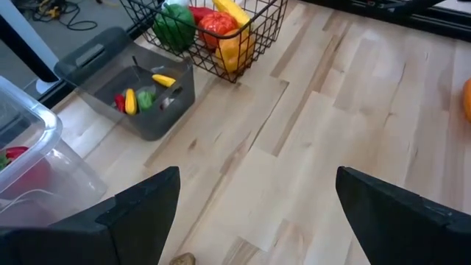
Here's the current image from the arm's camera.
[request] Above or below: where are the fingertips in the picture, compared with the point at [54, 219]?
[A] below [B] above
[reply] B
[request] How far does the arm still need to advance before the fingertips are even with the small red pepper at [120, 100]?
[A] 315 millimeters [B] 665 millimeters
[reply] A
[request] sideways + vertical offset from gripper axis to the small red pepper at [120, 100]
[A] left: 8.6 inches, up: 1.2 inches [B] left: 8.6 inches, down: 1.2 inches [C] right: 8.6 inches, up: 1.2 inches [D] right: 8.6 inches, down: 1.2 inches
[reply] B
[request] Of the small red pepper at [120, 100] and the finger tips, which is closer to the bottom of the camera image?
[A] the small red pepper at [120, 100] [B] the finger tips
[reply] B
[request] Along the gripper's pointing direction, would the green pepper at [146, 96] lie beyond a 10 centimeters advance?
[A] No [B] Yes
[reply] B
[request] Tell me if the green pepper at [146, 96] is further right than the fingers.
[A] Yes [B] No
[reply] B
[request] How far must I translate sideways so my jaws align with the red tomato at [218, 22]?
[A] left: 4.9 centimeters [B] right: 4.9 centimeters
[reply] A
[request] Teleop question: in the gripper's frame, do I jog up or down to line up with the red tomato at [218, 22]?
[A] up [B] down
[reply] A
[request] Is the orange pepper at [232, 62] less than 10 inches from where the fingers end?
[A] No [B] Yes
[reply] A
